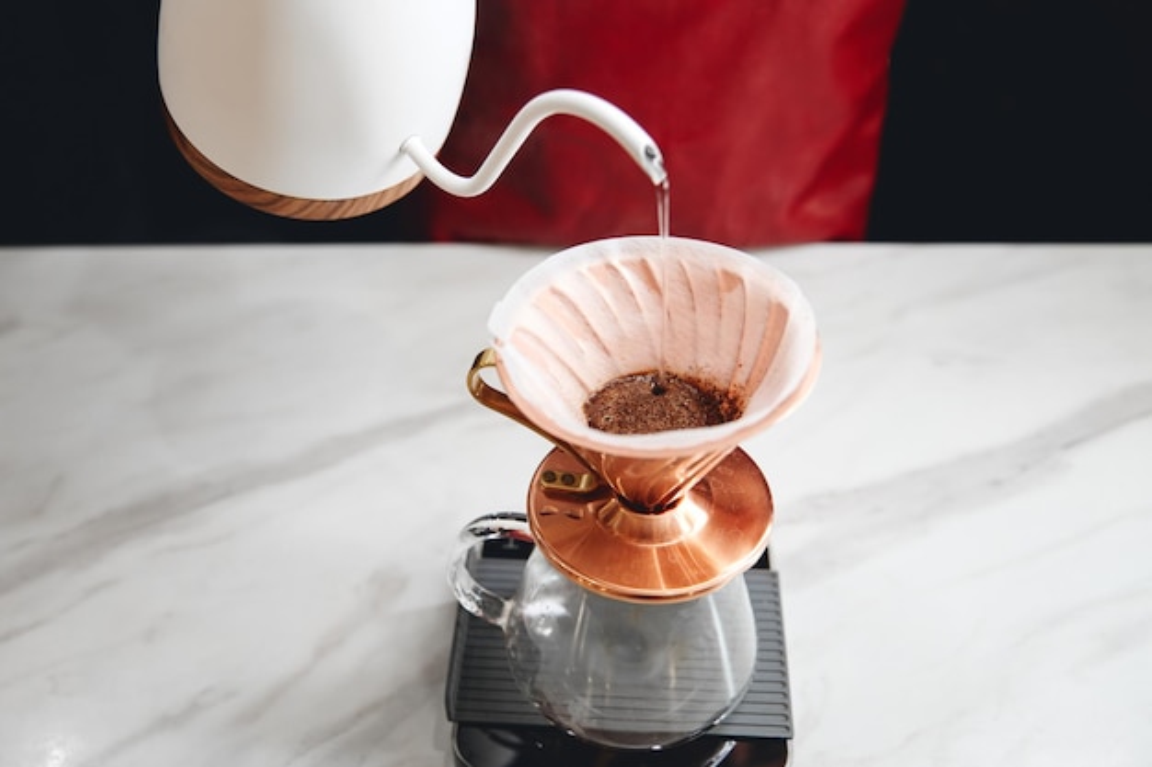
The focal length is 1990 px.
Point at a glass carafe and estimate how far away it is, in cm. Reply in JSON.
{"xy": [613, 650], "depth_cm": 80.0}
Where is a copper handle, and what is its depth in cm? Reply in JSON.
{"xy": [523, 420], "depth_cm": 73.5}
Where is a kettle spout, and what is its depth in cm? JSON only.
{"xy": [527, 125], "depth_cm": 72.0}
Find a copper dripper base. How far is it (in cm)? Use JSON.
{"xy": [650, 538], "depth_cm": 76.2}
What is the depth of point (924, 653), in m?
0.86
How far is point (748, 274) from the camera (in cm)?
74.5
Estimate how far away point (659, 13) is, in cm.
101.8
